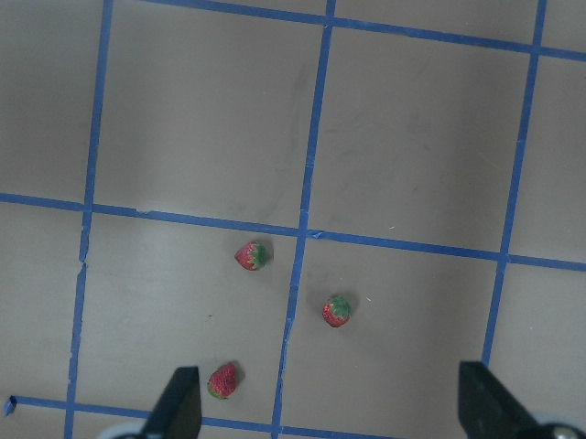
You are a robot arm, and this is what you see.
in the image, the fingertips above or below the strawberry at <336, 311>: below
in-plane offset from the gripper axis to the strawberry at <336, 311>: right: 3.1 centimeters, then down: 7.3 centimeters
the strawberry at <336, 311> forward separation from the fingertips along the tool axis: 30.0 centimeters
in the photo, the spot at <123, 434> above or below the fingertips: below
